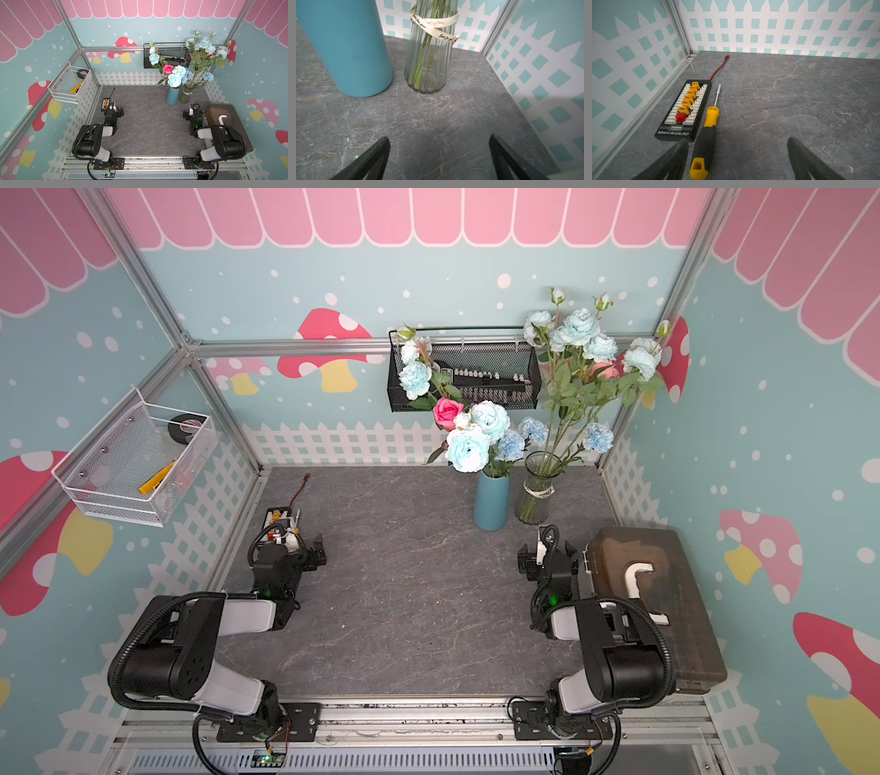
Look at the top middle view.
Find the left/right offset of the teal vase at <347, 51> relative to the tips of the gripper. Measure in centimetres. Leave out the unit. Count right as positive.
-12.9

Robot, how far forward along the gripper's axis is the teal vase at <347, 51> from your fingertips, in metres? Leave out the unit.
0.085

